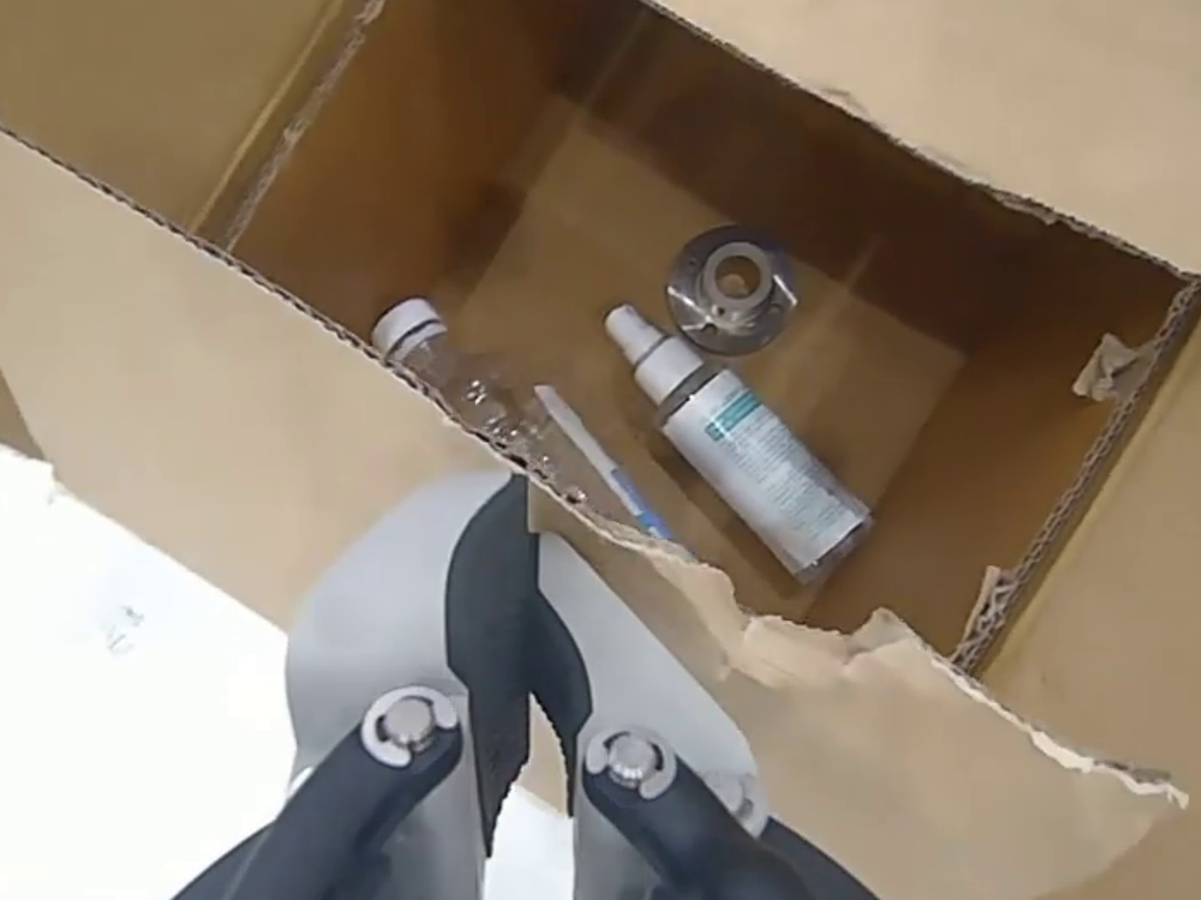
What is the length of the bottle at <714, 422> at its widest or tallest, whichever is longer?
140 mm
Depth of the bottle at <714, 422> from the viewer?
333 mm
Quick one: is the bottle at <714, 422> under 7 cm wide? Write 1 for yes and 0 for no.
1
